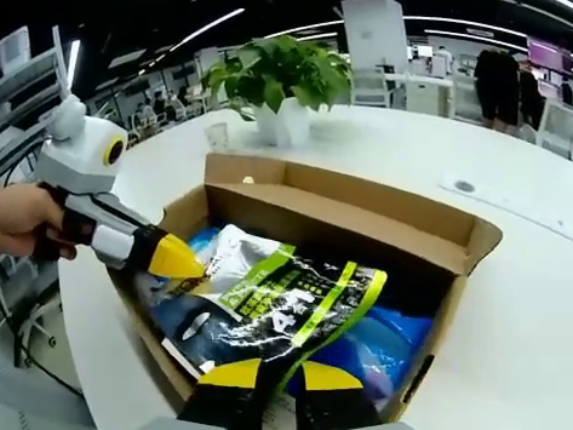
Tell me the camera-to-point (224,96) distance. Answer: 57.5 cm
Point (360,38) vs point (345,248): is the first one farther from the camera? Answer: yep
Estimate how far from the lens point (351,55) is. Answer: 448.9 cm
